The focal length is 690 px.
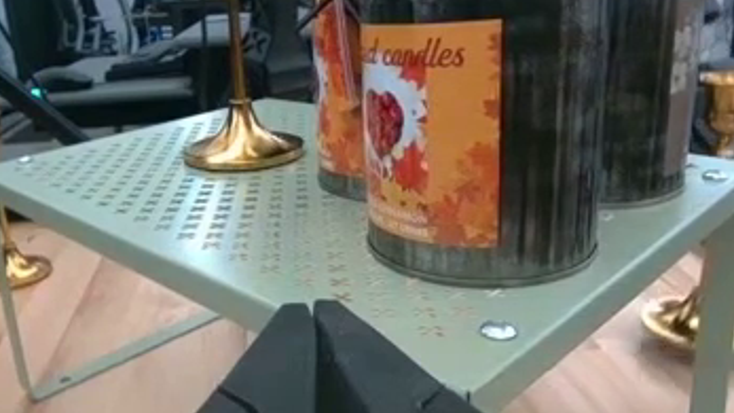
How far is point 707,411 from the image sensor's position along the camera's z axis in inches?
14.39

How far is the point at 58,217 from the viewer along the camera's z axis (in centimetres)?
28.5

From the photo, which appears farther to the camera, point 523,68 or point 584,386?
point 584,386

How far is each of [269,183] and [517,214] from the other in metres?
0.154

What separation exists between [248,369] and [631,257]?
166 millimetres

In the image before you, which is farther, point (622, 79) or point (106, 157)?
point (106, 157)

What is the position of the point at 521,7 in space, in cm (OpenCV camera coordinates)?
(3.5, -4.6, 16.9)

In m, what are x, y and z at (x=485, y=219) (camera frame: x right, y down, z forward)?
(0.030, 0.003, 0.188)

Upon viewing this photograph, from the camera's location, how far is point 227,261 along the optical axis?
231 mm

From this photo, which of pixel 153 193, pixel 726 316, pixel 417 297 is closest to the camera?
pixel 417 297

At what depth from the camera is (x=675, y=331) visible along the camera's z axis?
0.472m

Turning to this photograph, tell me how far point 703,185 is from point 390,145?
14.7cm

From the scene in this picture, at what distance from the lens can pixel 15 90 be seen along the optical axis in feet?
2.231

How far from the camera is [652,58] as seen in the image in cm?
23.9

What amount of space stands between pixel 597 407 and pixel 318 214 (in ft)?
0.775

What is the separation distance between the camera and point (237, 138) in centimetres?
35.4

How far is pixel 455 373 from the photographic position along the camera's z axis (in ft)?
0.532

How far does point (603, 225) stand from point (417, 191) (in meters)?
0.082

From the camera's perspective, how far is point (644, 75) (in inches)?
9.49

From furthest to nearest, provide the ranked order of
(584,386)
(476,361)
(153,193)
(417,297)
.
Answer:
(584,386), (153,193), (417,297), (476,361)

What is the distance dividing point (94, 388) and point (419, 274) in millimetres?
309

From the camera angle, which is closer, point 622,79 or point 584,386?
point 622,79

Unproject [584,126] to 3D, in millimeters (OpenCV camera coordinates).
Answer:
(55, -21, 191)
